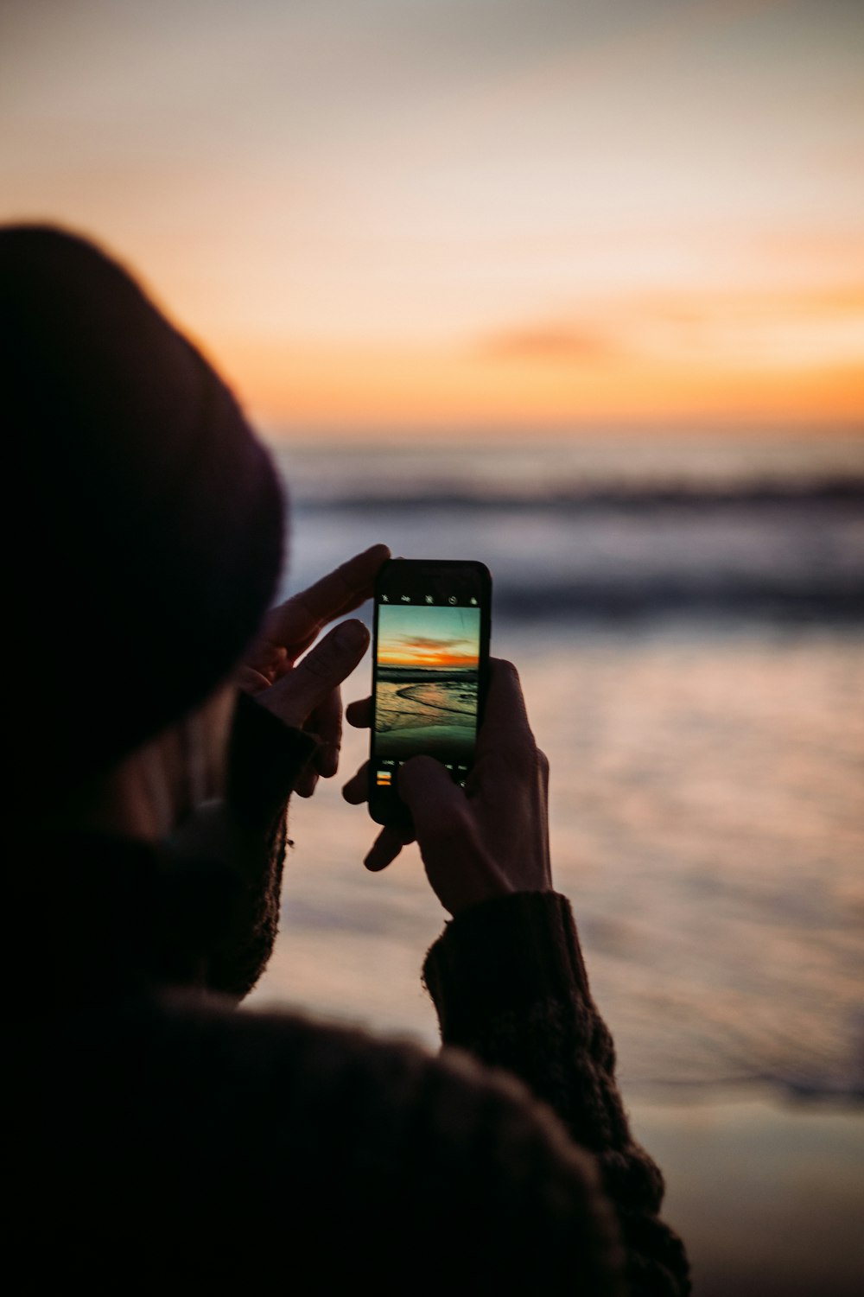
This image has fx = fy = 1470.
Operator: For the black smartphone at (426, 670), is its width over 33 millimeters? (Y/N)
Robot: Y
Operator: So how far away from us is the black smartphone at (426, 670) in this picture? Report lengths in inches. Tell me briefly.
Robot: The camera is separated from the black smartphone at (426, 670) by 28.1 inches.
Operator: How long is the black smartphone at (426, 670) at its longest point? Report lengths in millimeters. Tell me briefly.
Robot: A ruler laid along the black smartphone at (426, 670) would read about 130 millimeters.
